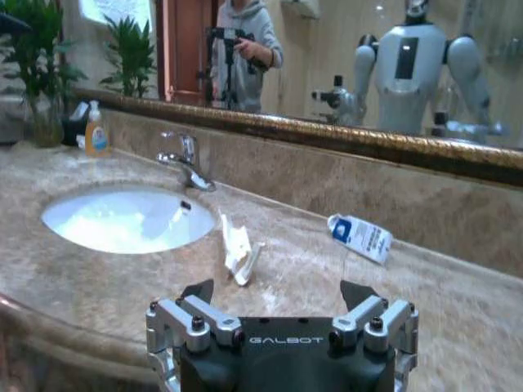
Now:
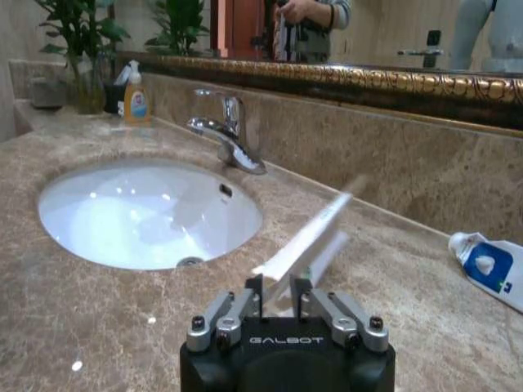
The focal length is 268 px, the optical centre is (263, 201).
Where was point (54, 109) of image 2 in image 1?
[9, 145]
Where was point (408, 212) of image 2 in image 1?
[309, 208]
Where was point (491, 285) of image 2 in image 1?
[343, 240]
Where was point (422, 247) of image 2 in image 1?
[314, 227]
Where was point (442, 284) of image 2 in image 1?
[320, 243]
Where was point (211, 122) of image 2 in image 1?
[172, 155]
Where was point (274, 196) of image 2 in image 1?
[223, 205]
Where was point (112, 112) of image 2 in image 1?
[70, 145]
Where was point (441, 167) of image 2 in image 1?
[324, 178]
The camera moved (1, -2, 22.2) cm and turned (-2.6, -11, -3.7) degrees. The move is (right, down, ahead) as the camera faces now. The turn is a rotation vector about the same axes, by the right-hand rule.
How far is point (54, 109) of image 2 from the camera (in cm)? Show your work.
In image 1: (9, 145)
Lens distortion: small, but non-square pixels can throw off triangulation
Depth by eye ≈ 102.3 cm
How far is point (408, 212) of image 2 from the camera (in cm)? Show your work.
In image 1: (309, 208)
Lens distortion: small
Without the rotation = (309, 208) rotated by (2.6, 11, 3.7) degrees = (364, 201)
Shift in x = 364 - 408 = -44 px
Pixels from centre = 364 - 263 = 101 px
Depth = (focal length · move right - pixels from centre · move ahead) / shift = (268 · 1 - 101 · 22.2) / (-44) = (268 - 2242.2) / (-44) = -1974.2 / (-44) = 44.9 cm
